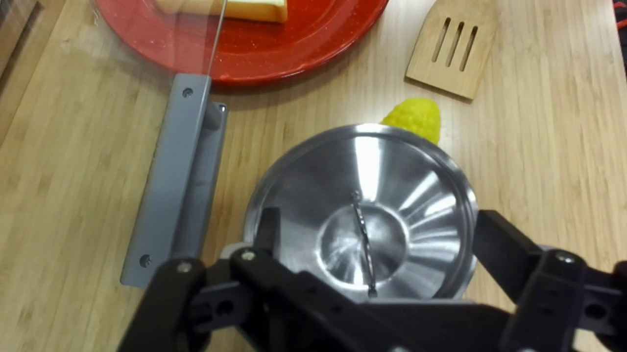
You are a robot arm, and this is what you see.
(1) Is the yellow lemon closer to the image's left edge than to its right edge?
Solution: no
(2) Would the yellow lemon mostly fit inside a crop of the image's left half?
Solution: no
(3) Which side of the photo, top or bottom, should a crop start from so that the lid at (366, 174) disappears before the yellow lemon?
Solution: bottom
